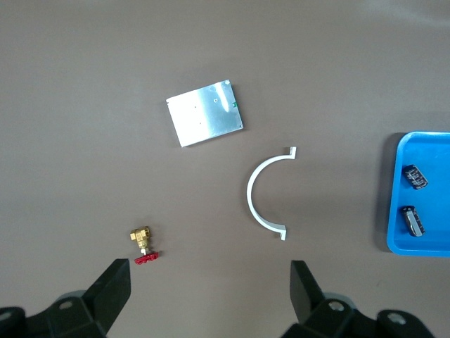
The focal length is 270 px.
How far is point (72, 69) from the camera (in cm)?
56.9
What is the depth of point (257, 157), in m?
0.587
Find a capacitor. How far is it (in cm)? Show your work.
Position in the image: (415, 177)
Opposite edges: (406, 166), (423, 187)
Apparent span = √((423 - 406)² + (187 - 166)²) = 27 px
Physical span ≈ 5.5 cm
Depth = focal length · physical span / apparent span = 270 · 5.5 / 27 = 55.0 cm
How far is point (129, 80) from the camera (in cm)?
57.1
